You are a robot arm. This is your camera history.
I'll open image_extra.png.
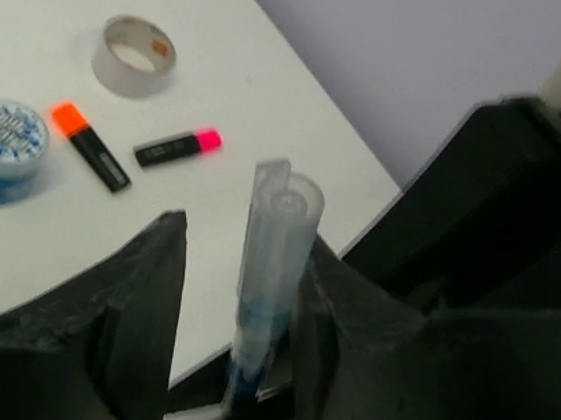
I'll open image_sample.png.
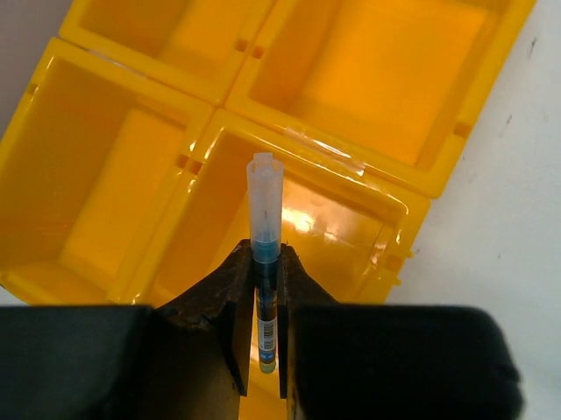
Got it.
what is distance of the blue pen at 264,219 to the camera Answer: 113 millimetres
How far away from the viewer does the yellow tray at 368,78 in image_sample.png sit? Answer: 246 millimetres
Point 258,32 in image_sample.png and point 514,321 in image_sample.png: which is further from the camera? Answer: point 514,321 in image_sample.png
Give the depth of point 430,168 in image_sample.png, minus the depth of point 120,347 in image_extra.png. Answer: 77 millimetres
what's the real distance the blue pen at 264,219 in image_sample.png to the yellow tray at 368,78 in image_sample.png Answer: 179 millimetres
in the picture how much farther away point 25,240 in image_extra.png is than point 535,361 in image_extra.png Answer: 424 millimetres
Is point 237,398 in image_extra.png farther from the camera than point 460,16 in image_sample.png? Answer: no
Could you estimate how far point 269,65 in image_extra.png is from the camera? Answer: 755 millimetres
